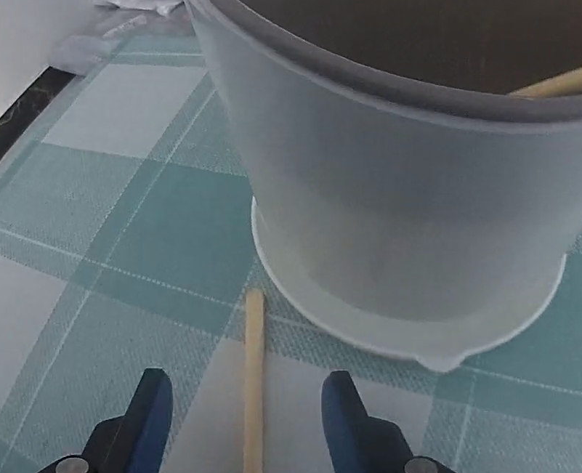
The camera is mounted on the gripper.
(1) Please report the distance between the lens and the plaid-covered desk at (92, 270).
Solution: Estimated at 16.9 cm.
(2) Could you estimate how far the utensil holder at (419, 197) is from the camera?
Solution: Around 7.1 cm.
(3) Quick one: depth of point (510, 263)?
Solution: The camera is 8.8 cm from point (510, 263).
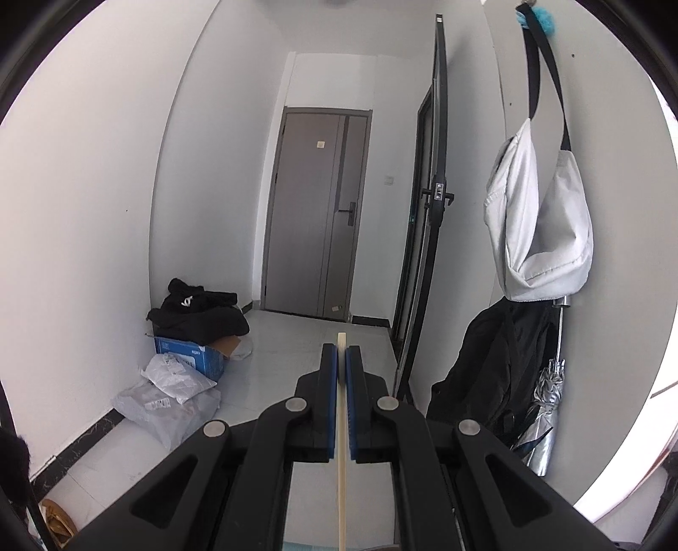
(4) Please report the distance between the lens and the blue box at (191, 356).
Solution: Estimated at 103.0 cm.
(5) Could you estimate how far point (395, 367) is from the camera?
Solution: Around 165.9 cm.
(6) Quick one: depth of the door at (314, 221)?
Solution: The camera is 230.2 cm from the door at (314, 221).
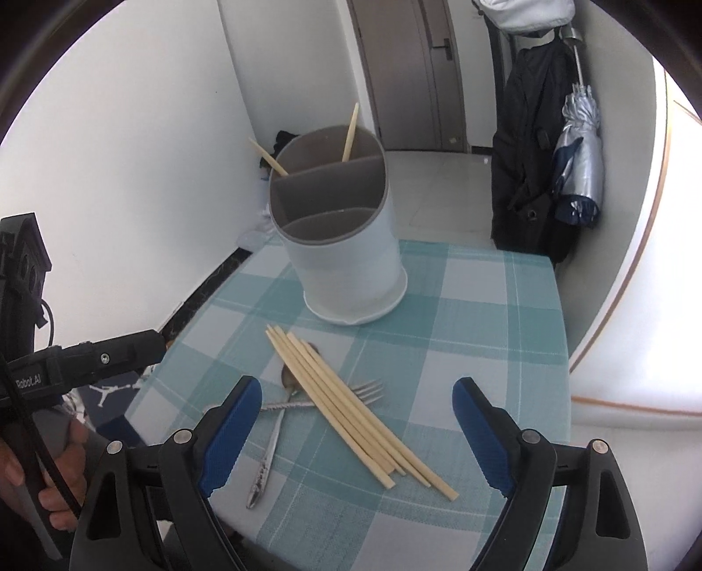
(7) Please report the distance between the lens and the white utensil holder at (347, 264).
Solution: Estimated at 21.9 cm.
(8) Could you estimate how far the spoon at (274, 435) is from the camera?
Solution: Around 19.8 cm.
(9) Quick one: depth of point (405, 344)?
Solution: The camera is 24.7 cm from point (405, 344).
